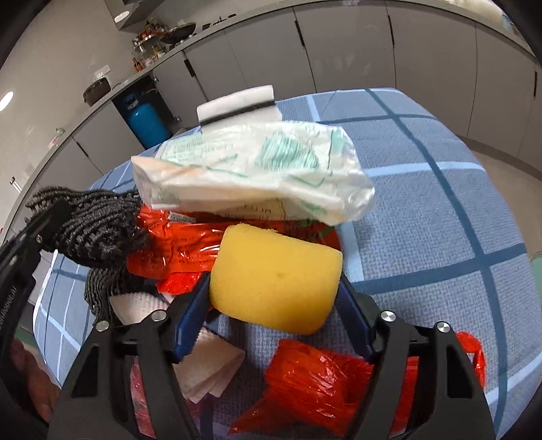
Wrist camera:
1. From this vantage point, how far off is the white tissue?
9.6 cm
2. From this vantage point, how far off is the yellow sponge?
10.4 cm
3. From this vantage point, how far off is the red plastic bag?
14.0 cm
4. Any idea how wide the yellow sponge is?
6.7 cm
